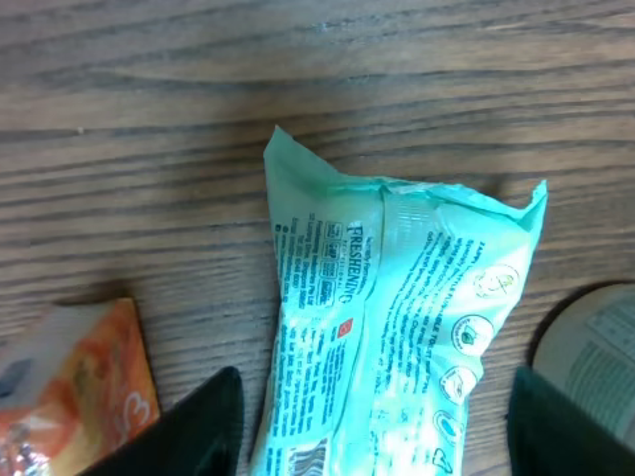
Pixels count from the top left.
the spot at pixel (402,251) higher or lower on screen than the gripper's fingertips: higher
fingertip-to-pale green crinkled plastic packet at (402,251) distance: 3.7 centimetres
